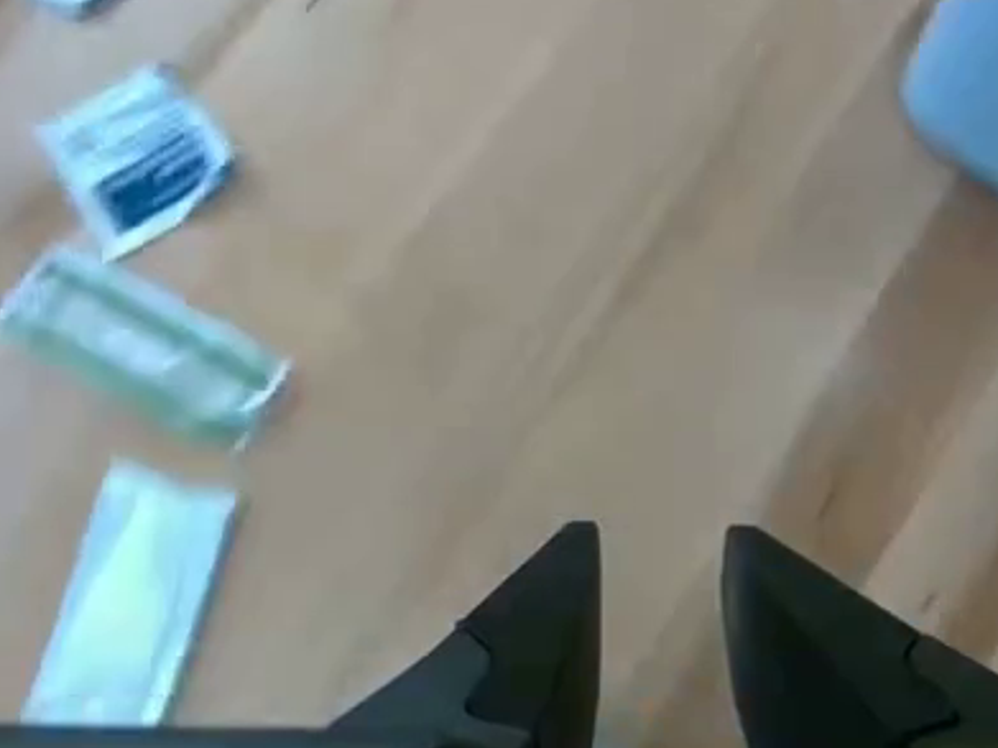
Input: Would the white oblong wrapper appear on the right or left if this photo were shown mirrored?
Output: right
Input: After turning the picture upside down, would the pale green strip end up nearer the top edge than the white oblong wrapper?
Output: no
